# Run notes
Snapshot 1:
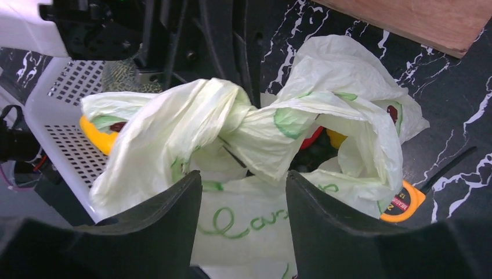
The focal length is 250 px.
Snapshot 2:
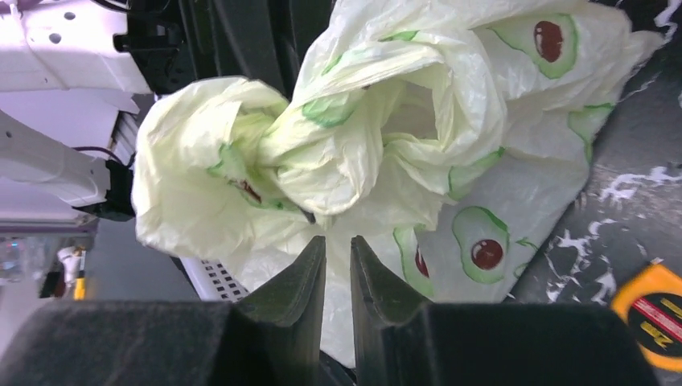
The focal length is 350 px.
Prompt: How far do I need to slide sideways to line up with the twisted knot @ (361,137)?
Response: right 0.010 metres

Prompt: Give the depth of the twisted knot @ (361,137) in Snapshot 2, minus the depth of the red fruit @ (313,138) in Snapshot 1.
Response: -0.215 metres

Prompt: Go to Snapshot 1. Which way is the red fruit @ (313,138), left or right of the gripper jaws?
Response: right

